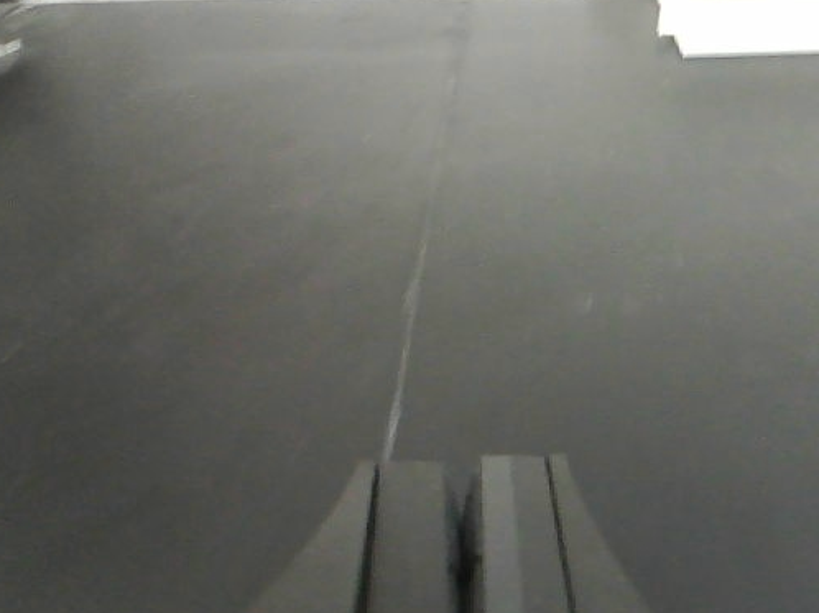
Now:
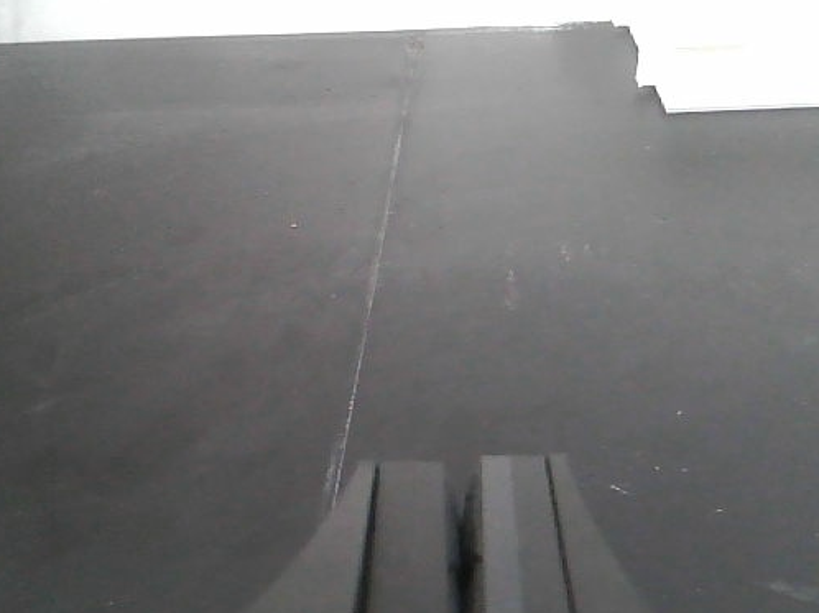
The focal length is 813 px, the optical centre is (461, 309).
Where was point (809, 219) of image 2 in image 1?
[799, 138]
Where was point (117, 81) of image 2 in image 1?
[204, 31]
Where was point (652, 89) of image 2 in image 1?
[670, 38]
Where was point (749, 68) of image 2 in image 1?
[756, 18]
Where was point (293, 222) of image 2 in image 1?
[364, 137]
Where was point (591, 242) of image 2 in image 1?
[613, 153]
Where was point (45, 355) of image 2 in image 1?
[173, 225]
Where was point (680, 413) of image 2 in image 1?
[679, 267]
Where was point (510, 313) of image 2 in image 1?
[545, 201]
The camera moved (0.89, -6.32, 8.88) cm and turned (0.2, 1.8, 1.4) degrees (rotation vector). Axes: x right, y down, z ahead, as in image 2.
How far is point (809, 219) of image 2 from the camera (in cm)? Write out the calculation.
In image 1: (799, 138)
Lens distortion: small
Without the rotation = (799, 138) rotated by (-0.2, -1.8, -1.4) degrees = (765, 135)
Disparity in y = 135 - 219 = -84 px
Pixels from centre = 135 - 309 = -174 px
Depth = (focal length * move down - pixels from centre * move ahead) / disparity = (813 * (-6.32) - (-174) * 8.88) / (-84) = (-5138.16 - (-1545.12)) / (-84) = -3593.04 / (-84) = 42.8 cm
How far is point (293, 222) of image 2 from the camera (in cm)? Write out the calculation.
In image 1: (364, 137)
Lens distortion: small
Without the rotation = (364, 137) rotated by (-0.2, -1.8, -1.4) degrees = (334, 142)
Disparity in y = 142 - 222 = -80 px
Pixels from centre = 142 - 309 = -167 px
Depth = (focal length * move down - pixels from centre * move ahead) / disparity = (813 * (-6.32) - (-167) * 8.88) / (-80) = (-5138.16 - (-1482.96)) / (-80) = -3655.2 / (-80) = 45.7 cm
